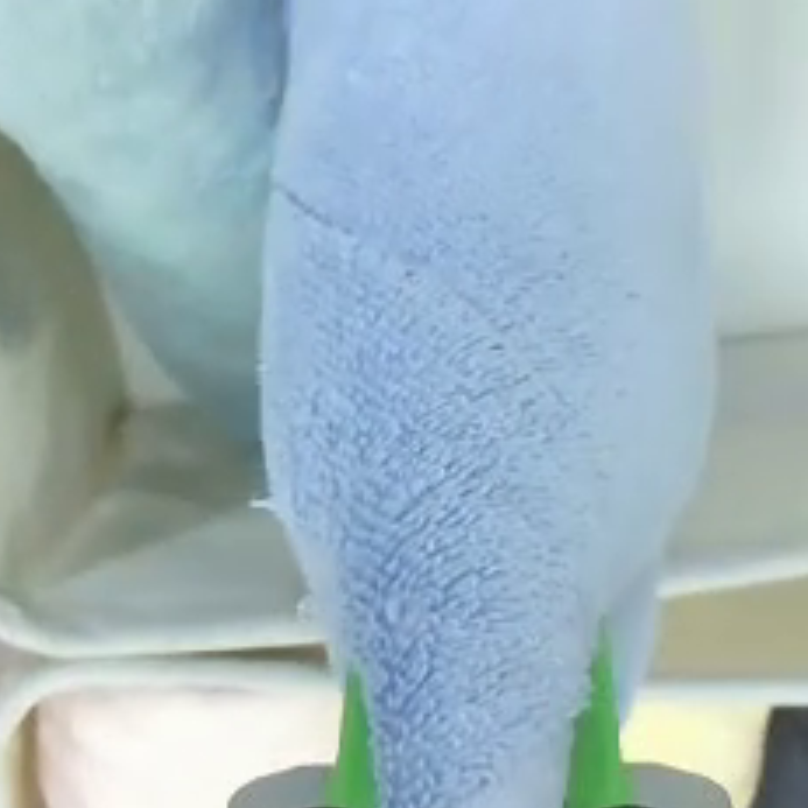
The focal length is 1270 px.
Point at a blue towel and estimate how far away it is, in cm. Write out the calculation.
Location: (487, 243)
Opposite edges: (264, 365), (711, 365)
Apparent size = 711 - 264 = 447 px
Actual size ~ 5.7 cm
Depth = focal length * actual size / apparent size = 1270 * 5.7 / 447 = 16.2 cm
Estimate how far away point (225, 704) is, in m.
0.26
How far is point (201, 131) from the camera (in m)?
0.23
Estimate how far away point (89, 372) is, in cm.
33.5
